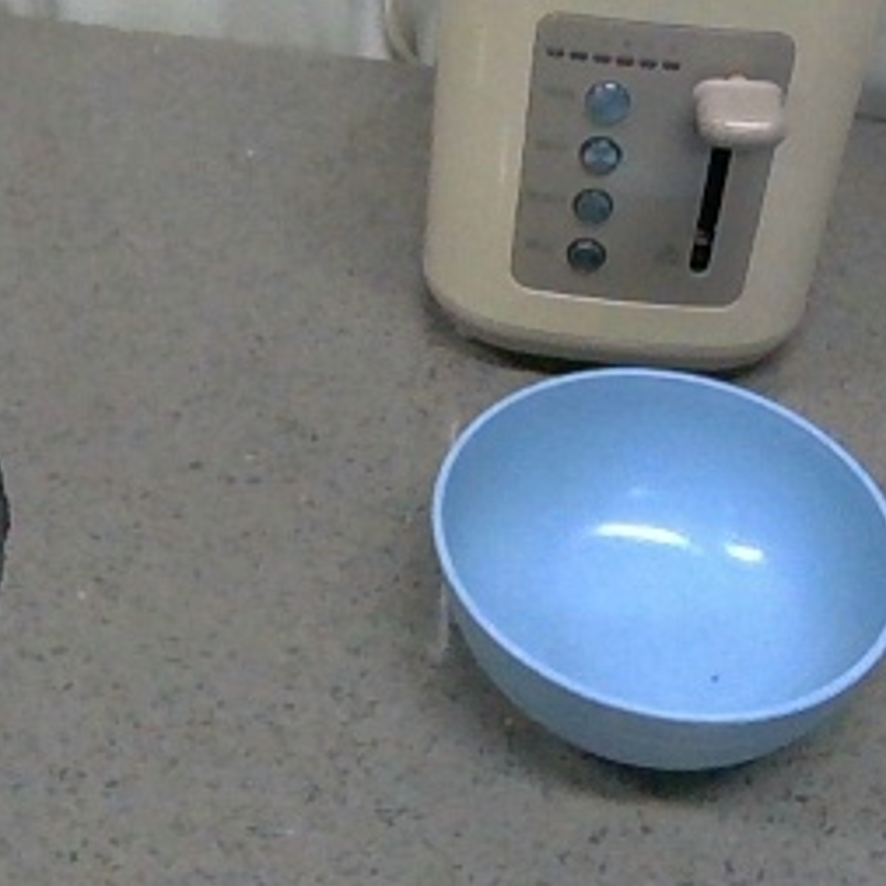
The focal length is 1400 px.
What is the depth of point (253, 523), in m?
0.471
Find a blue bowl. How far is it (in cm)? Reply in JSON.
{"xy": [670, 562], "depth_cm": 45.7}
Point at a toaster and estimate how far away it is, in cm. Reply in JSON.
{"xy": [670, 50], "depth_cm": 45.2}
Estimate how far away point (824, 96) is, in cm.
46.6
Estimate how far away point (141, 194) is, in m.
0.636
